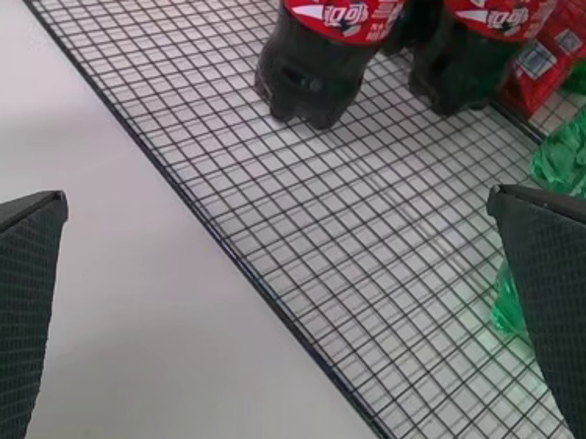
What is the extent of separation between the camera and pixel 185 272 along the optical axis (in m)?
0.27

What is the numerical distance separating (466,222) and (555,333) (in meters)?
0.28

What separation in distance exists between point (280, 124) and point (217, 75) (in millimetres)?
50

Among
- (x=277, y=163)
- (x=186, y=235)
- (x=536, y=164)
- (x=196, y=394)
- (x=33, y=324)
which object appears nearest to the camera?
(x=33, y=324)

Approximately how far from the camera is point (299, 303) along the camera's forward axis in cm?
28.0

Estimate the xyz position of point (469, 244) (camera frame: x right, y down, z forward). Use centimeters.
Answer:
(9.6, 1.3, 35.2)

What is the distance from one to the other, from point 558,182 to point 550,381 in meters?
0.32

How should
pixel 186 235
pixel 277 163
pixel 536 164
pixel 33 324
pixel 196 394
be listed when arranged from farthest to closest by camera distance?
pixel 536 164 → pixel 277 163 → pixel 186 235 → pixel 196 394 → pixel 33 324

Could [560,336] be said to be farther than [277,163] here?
No

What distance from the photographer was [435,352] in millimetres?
294

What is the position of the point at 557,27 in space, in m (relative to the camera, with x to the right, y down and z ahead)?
(0.183, -0.135, 0.441)

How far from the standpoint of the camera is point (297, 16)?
0.31 meters

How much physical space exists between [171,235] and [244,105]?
11.3 centimetres

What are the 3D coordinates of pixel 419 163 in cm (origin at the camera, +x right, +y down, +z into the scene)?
(7.6, -3.5, 38.4)

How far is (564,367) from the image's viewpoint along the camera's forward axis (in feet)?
0.29

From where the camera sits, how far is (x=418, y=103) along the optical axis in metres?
0.42

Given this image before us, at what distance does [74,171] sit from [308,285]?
0.398ft

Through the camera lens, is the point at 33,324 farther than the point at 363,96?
No

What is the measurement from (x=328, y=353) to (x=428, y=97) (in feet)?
0.70

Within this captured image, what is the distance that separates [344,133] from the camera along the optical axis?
37.7 cm

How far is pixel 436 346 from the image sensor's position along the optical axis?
11.66 inches

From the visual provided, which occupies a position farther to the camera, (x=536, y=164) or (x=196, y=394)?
(x=536, y=164)

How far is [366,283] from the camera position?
30.4 centimetres
